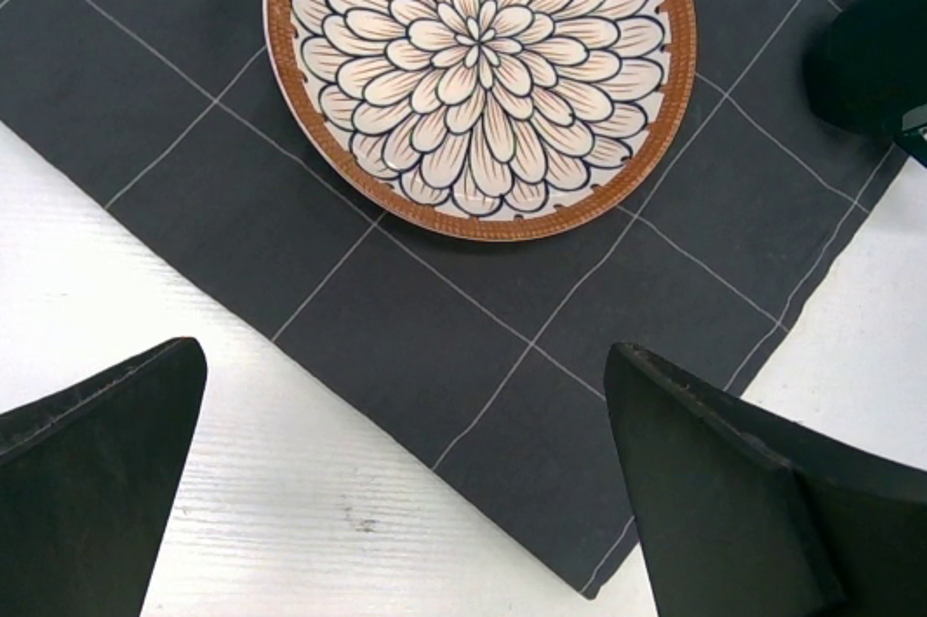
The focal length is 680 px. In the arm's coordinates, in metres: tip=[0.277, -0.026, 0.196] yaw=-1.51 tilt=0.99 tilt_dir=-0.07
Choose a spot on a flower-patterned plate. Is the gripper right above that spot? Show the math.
Flower-patterned plate: at (480, 39)
Where the gripper would land: (345, 348)
Gap right in the picture ≈ 0.062 m
Gap up in the picture ≈ 0.153 m
Picture right, in the arm's axes = (cos(yaw), sin(yaw)) = (cos(-1.51), sin(-1.51)) = (0.061, -0.998)
Picture up, in the arm's axes = (-sin(yaw), cos(yaw)) = (0.998, 0.061)
Move = gap right × picture right + gap up × picture up = 0.062 × (0.061, -0.998) + 0.153 × (0.998, 0.061) = (0.156, -0.053) m
Target = tip + move = (0.277, -0.026) + (0.156, -0.053) = (0.433, -0.079) m
Distance to move = √(0.156² + (-0.053)²) = 0.165 m
Lined up (within 0.02 m)? 0.165 ≥ 0.02, so no
